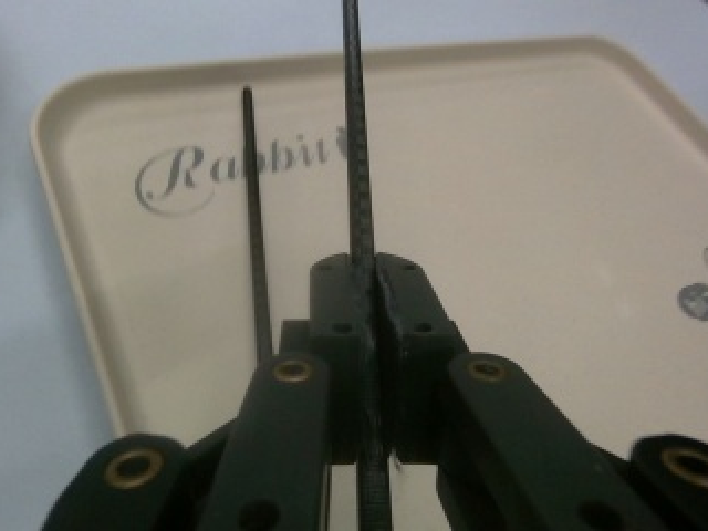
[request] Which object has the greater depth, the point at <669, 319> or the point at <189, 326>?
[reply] point at <669, 319>
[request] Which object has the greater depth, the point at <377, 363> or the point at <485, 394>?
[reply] point at <377, 363>
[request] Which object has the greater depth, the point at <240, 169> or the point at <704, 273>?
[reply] point at <704, 273>
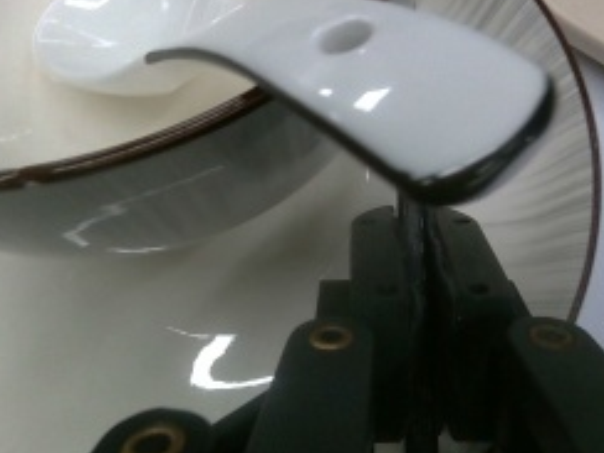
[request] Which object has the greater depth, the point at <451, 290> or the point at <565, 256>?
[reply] point at <565, 256>
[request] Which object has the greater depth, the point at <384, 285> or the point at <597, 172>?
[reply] point at <597, 172>
